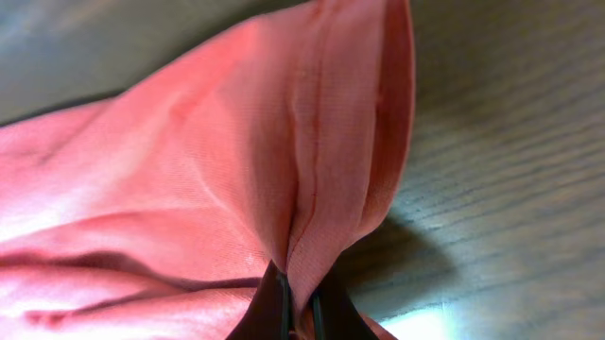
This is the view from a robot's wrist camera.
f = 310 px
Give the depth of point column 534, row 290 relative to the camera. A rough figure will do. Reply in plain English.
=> 113 millimeters from the camera.
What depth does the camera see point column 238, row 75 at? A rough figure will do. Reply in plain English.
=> I'd say 106 millimeters.
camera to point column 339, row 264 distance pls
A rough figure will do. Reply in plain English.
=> Somewhere near 129 millimeters.
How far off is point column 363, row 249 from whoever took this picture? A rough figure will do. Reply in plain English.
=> The depth is 125 millimeters.
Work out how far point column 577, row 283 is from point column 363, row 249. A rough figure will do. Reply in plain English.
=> I get 76 millimeters.
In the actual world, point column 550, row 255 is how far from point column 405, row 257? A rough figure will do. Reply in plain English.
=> The distance is about 50 millimeters.
